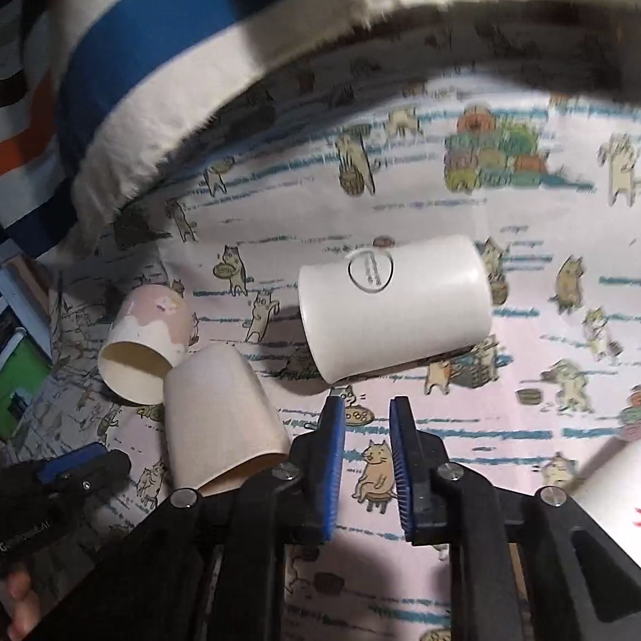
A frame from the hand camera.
check: width of the white cup near (x=394, y=306) < 0.04 metres? Answer yes or no.
no
Before I go further, how long is the white cup near (x=394, y=306)? Reply in plain English.
I'd guess 0.110 metres.
Estimate depth: the pink mug near (x=147, y=342). Reply in plain English.
It's about 0.228 metres away.
Next, the distance between the pink mug near (x=147, y=342) and the beige cup near (x=217, y=416). Reply in plain English.
It comes to 0.130 metres.
